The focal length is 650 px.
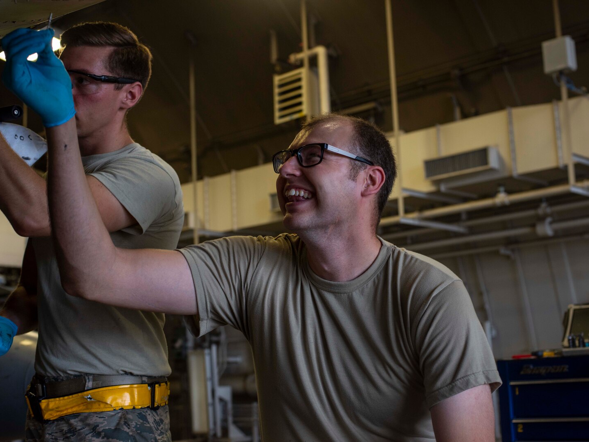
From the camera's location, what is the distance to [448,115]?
6828 mm

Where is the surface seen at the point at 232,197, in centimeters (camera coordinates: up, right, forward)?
(27, -69, 726)

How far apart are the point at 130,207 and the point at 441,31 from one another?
18.3 feet

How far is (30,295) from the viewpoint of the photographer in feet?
6.30

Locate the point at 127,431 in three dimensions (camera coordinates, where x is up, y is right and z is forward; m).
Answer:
(-0.50, -0.40, 1.52)

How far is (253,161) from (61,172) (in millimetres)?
6998

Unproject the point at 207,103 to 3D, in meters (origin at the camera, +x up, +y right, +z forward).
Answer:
(1.47, -1.09, 8.06)

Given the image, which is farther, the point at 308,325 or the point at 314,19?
the point at 314,19

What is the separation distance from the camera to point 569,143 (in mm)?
5200

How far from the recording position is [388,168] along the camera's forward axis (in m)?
1.81

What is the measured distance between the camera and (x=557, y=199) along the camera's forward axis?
660 cm

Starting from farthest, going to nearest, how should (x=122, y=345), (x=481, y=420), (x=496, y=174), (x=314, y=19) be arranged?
(x=314, y=19) > (x=496, y=174) > (x=122, y=345) > (x=481, y=420)

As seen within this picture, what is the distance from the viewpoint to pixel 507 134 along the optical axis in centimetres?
565

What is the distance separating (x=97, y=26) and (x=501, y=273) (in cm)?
634

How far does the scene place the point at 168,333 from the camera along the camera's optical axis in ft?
28.1

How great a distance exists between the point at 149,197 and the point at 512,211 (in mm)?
5815

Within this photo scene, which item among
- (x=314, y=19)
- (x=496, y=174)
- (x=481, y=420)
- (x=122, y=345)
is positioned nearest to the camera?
(x=481, y=420)

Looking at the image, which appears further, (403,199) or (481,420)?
(403,199)

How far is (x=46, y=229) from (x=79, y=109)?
36 cm

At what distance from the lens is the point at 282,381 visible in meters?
1.57

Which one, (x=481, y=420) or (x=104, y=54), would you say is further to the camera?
(x=104, y=54)

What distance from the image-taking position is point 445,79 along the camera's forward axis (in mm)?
6698

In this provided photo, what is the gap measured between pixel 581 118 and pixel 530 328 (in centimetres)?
260
